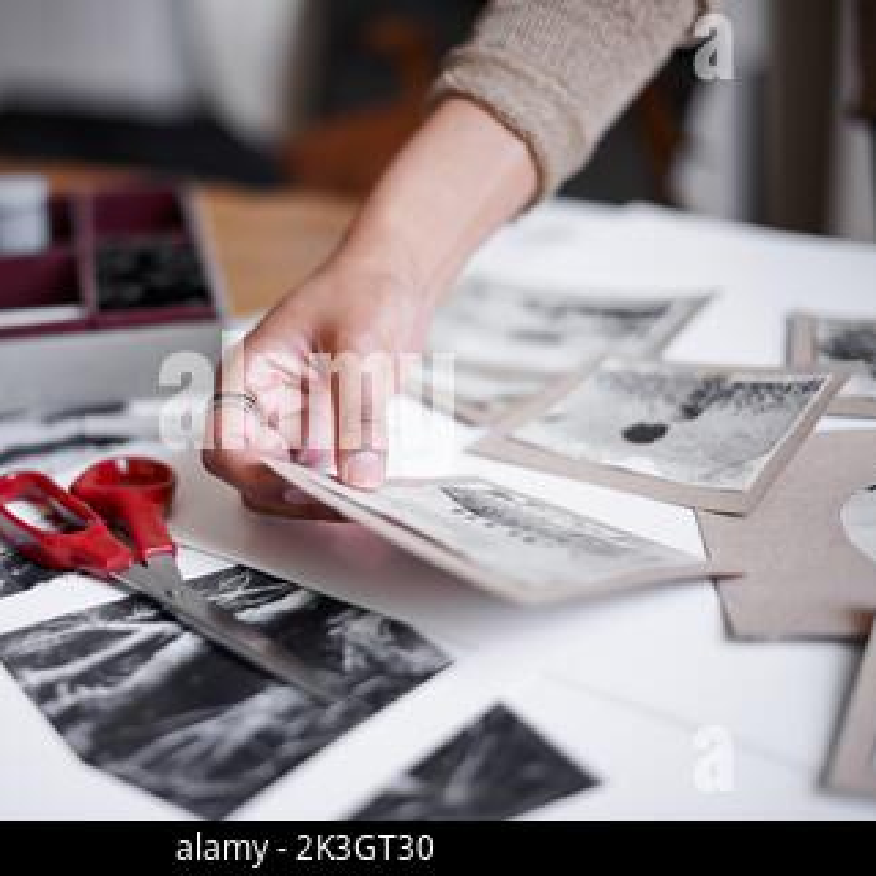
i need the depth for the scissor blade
About 25.6 inches
